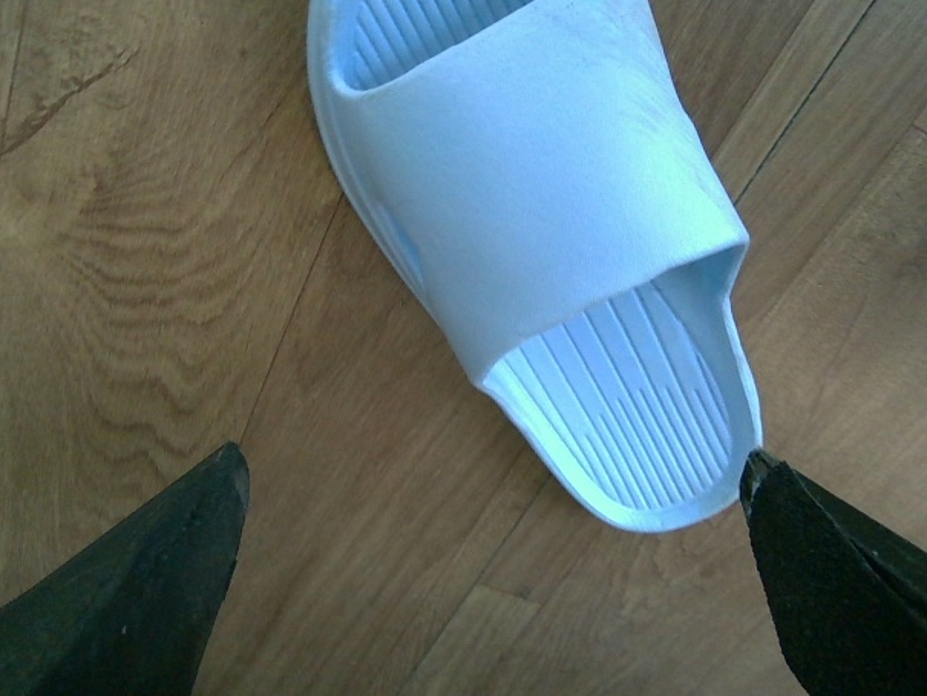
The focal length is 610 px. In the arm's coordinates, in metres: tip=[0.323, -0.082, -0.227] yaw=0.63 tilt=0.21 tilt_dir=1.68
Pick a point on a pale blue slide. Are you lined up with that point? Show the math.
Pale blue slide: at (529, 160)
Going straight down, the gripper lands at: (435, 318)
Offset right in the picture ≈ 0.019 m
Offset up in the picture ≈ 0.045 m
Picture right, in the arm's axes = (cos(yaw), sin(yaw)) = (cos(0.63), sin(0.63)) = (0.808, 0.589)
Picture up, in the arm's axes = (-sin(yaw), cos(yaw)) = (-0.589, 0.808)
Move = offset right · picture right + offset up · picture up = 0.019 · (0.808, 0.589) + 0.045 · (-0.589, 0.808) = (-0.011, 0.048) m
Target = tip + move = (0.323, -0.082) + (-0.011, 0.048) = (0.312, -0.034) m
Distance to move = √((-0.011)² + 0.048²) = 0.049 m
Lined up (within 0.02 m)? 0.049 ≥ 0.02, so no
